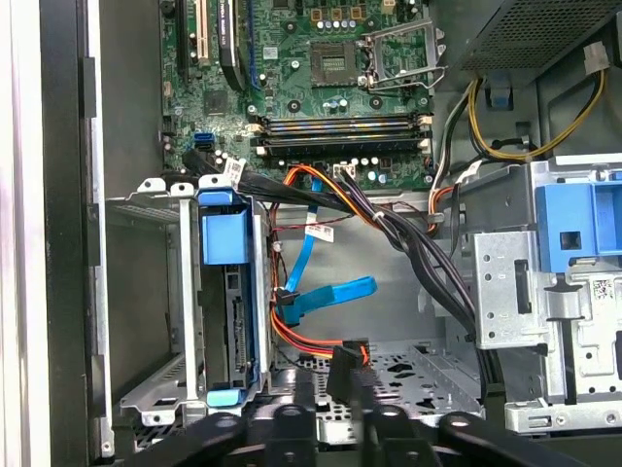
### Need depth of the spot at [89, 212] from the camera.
Roughly 19 cm from the viewpoint.

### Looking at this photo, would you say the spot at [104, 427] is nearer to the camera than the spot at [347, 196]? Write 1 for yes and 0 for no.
1

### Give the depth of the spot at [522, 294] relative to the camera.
I'd estimate 20 cm.

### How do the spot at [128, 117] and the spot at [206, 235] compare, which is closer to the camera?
The spot at [206, 235], it seems.

